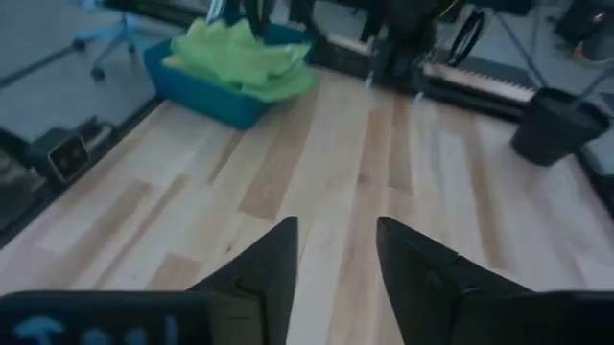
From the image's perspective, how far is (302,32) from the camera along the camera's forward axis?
1.974ft

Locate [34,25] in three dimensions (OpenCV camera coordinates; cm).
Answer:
(-187.6, -102.7, 211.5)

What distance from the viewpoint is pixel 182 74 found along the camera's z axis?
0.43 m

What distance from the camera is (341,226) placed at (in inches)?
14.93

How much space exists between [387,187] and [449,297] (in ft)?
1.28

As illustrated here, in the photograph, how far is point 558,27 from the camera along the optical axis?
152.78 inches

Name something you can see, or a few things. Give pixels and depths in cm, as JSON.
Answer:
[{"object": "lime-green microfiber towels", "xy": [245, 57], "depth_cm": 43.9}, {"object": "blue bin", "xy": [206, 96], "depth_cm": 44.7}]

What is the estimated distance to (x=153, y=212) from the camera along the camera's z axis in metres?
0.35

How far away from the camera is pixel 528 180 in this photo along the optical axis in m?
0.51

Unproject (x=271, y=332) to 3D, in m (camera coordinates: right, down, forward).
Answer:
(-0.008, 0.034, 0.066)

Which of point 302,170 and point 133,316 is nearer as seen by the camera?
point 133,316

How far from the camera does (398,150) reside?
1.648 ft

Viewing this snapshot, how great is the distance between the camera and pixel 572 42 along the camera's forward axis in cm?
370.9

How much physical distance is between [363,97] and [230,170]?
315mm

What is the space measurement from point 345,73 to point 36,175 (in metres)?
0.53

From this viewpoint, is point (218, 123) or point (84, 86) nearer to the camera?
point (218, 123)

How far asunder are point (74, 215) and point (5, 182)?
0.08 meters

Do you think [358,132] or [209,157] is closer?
[209,157]
